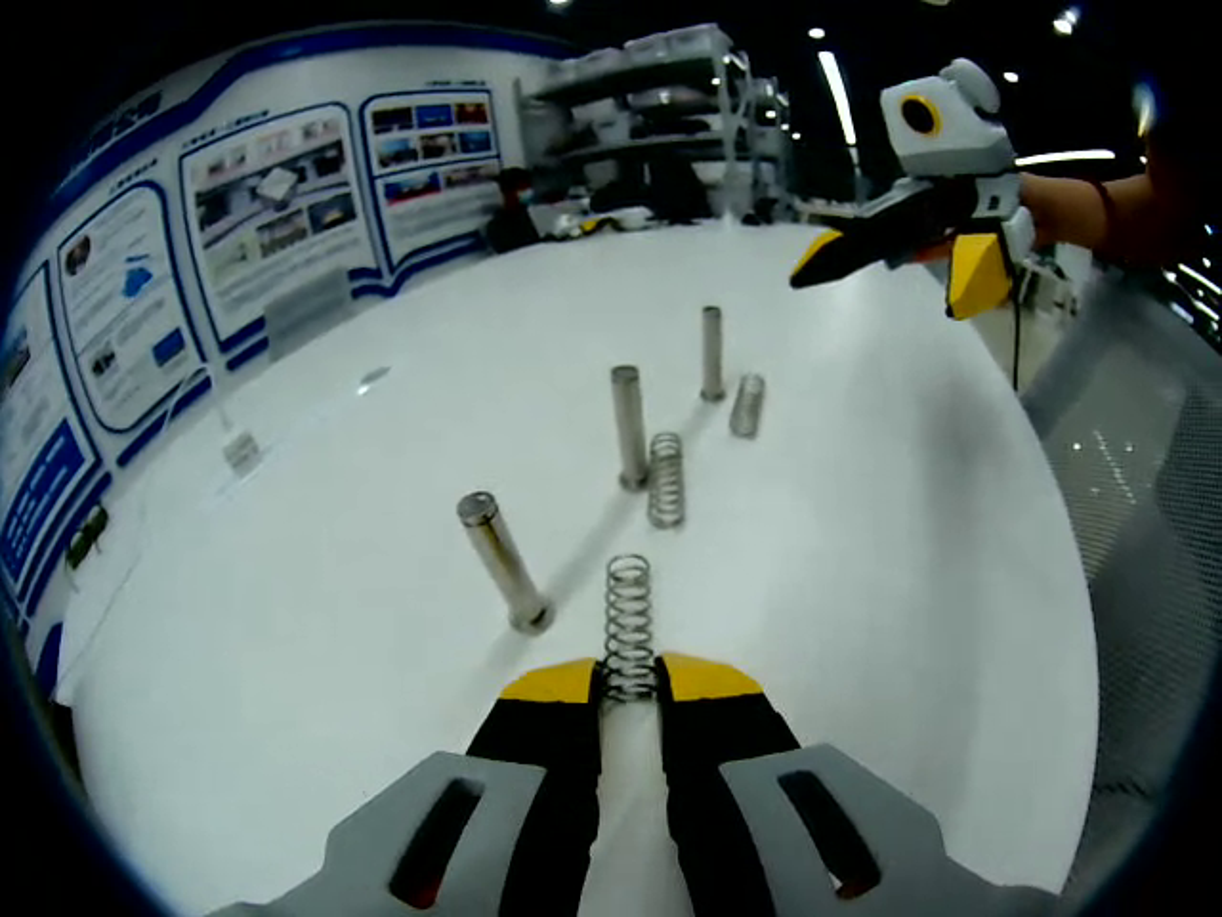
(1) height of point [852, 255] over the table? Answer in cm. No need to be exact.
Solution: 9cm.
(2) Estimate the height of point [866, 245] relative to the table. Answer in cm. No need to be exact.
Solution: 10cm.
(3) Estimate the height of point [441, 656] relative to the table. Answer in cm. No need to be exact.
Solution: 0cm.
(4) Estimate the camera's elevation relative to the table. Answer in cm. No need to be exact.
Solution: 13cm.
